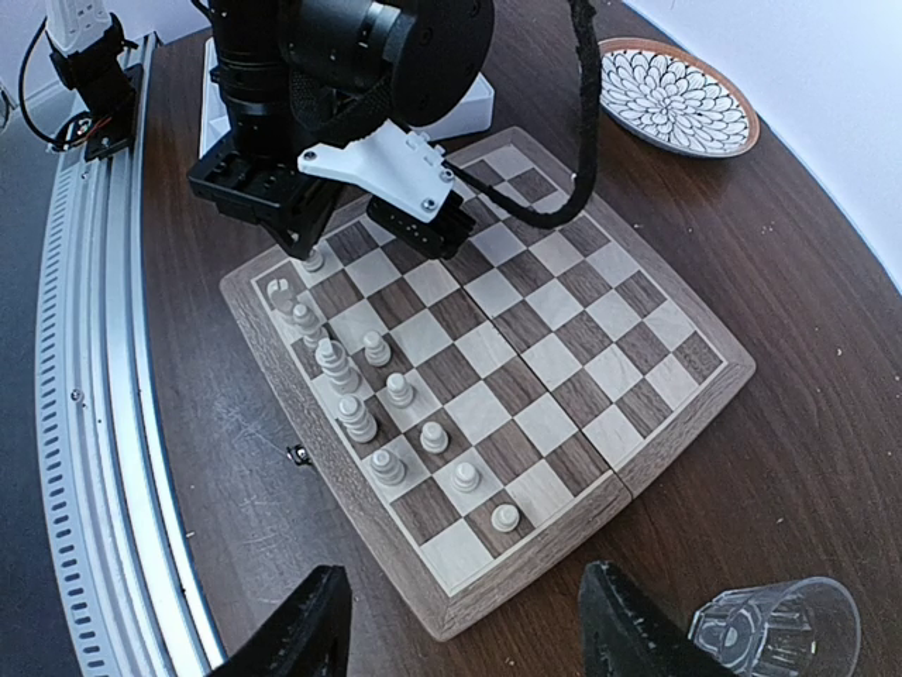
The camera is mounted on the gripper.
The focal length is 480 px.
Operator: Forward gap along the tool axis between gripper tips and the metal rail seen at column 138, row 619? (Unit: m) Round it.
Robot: 0.07 m
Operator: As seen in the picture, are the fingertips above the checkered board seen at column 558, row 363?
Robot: no
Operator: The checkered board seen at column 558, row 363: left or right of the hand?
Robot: right
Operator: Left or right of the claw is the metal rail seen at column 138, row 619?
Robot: left
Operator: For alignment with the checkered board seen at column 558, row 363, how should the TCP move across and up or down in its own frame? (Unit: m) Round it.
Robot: right 0.06 m, down 0.05 m
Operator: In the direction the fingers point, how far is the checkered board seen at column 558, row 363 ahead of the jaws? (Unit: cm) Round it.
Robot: 21 cm
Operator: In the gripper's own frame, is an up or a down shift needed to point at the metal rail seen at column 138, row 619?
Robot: down
